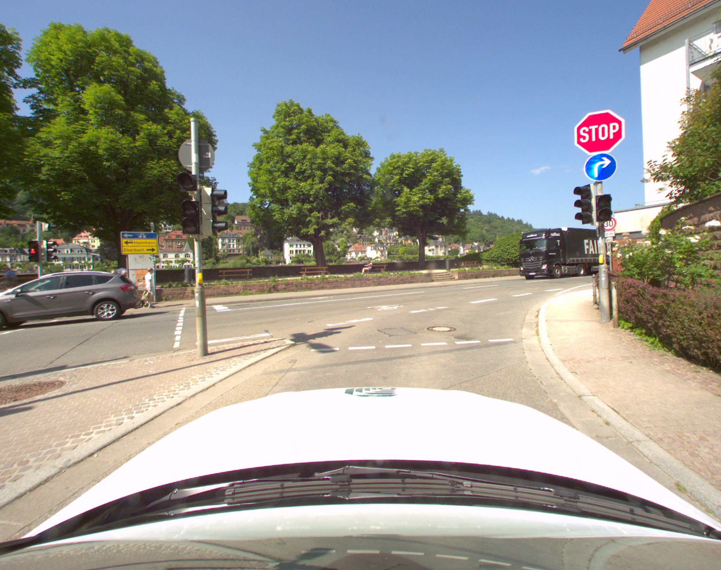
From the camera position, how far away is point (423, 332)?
7.19m

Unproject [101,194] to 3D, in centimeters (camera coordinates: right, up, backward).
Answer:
(-1525, 526, -1858)

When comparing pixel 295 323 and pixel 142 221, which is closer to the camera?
pixel 295 323

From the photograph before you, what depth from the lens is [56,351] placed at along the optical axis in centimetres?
663

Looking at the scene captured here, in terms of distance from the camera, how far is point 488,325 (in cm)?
769

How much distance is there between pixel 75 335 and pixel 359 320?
284 inches

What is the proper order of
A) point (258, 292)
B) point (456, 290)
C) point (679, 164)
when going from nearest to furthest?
point (679, 164) → point (456, 290) → point (258, 292)

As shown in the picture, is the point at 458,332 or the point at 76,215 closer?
the point at 458,332

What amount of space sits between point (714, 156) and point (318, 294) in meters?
15.7

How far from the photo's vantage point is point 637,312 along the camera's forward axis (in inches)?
208

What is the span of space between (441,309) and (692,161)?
22.0 feet

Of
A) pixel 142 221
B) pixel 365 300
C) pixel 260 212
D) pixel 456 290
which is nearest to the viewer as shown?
pixel 365 300

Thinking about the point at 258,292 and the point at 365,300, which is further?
the point at 258,292

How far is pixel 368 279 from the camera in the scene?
74.0 feet

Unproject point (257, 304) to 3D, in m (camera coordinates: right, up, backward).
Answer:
(-4.75, -0.84, -14.68)

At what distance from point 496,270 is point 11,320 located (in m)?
30.5

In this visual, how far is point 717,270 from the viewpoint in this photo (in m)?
5.77

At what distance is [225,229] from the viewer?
5635 mm

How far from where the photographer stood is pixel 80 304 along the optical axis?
34.4 feet

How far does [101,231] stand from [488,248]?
33638mm

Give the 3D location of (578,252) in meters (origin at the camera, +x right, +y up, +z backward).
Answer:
(17.96, 2.64, -25.46)

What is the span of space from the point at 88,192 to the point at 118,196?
425cm

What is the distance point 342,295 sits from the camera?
58.0 feet
